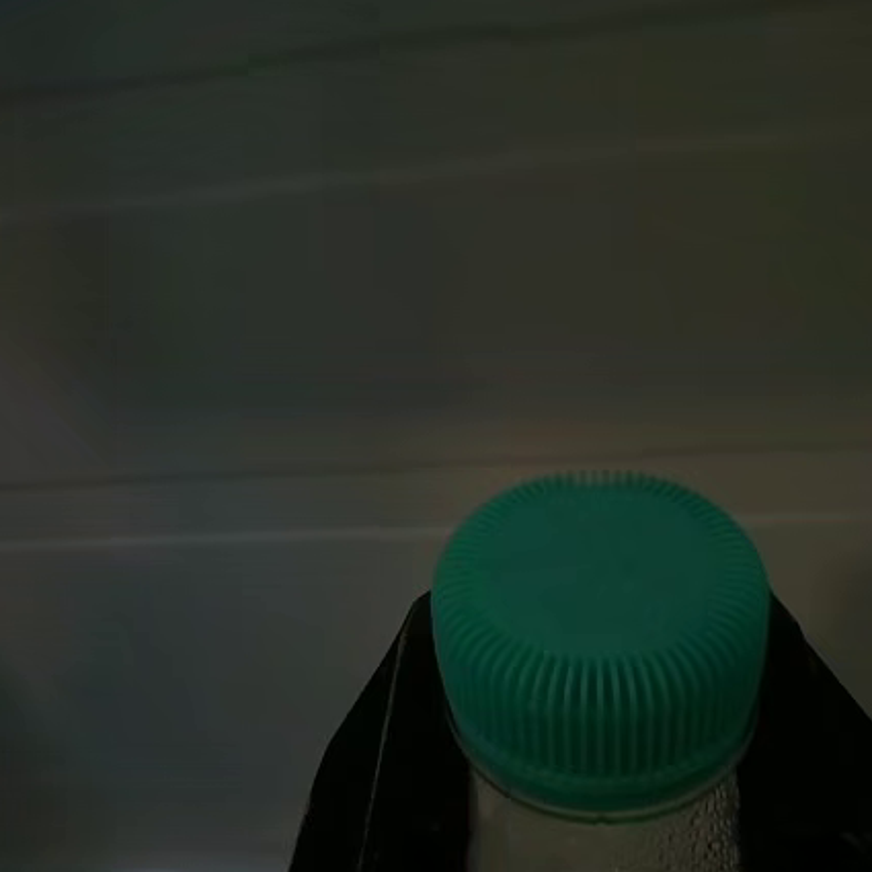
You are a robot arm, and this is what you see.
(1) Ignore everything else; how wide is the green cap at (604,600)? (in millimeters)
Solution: 28 millimeters
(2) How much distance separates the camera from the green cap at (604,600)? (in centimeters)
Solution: 6.8 centimeters
